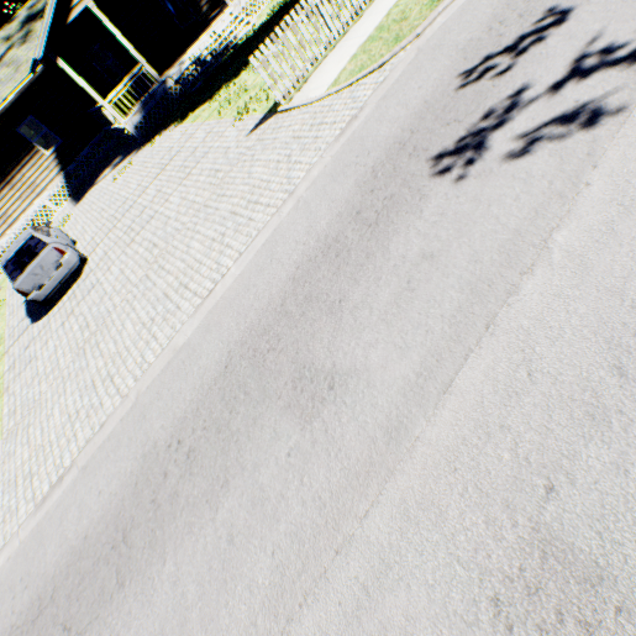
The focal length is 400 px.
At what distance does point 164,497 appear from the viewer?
4.91 meters

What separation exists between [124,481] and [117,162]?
61.2ft

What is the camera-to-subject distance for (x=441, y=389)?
11.6ft

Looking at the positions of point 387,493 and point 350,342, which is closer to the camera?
point 387,493

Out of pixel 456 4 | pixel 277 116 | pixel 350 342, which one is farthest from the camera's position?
pixel 277 116

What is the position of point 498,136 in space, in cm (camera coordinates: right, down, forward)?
(226, -227, 483)

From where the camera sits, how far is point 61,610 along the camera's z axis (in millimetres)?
4927

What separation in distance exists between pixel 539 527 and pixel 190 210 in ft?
31.4

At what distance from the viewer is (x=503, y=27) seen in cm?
607

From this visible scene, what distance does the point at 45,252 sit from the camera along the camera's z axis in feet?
38.1

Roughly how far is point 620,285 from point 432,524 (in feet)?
7.90

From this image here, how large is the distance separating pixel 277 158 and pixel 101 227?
9.06 metres

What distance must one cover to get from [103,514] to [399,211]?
5665 mm

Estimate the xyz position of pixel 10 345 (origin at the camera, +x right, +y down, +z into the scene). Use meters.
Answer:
(-9.73, 0.86, 12.93)

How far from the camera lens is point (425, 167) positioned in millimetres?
5349

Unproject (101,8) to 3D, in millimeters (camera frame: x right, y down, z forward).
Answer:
(-10625, -15306, 19788)

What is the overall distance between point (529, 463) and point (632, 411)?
0.77 meters

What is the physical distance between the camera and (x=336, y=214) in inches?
236

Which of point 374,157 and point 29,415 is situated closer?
point 374,157

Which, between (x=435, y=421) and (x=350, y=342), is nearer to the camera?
(x=435, y=421)

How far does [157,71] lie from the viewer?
71.9 ft

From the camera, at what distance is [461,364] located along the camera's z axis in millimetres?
3547

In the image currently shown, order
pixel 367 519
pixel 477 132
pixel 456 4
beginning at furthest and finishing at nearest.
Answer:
pixel 456 4 → pixel 477 132 → pixel 367 519
